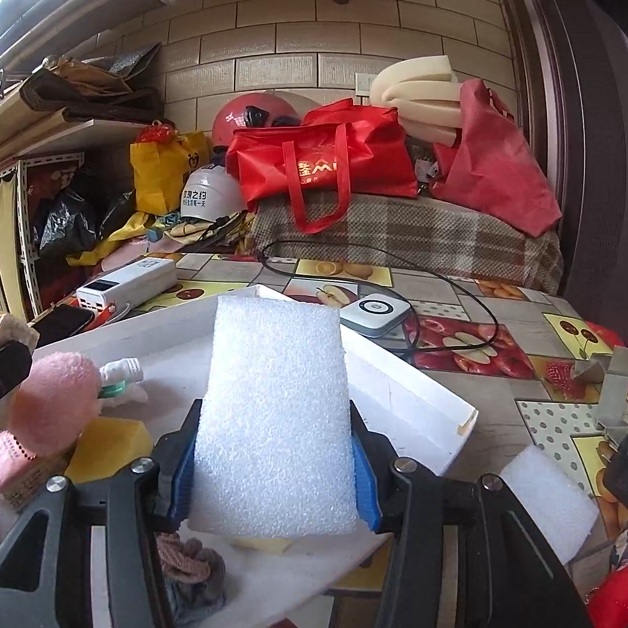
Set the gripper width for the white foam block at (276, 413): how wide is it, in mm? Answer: 50 millimetres
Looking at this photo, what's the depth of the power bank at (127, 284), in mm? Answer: 359 millimetres
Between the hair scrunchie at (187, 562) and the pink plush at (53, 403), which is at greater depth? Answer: The pink plush
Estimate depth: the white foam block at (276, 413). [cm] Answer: 10.0 centimetres
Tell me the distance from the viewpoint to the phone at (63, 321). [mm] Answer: 292 millimetres
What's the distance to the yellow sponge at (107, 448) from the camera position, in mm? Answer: 141 millimetres
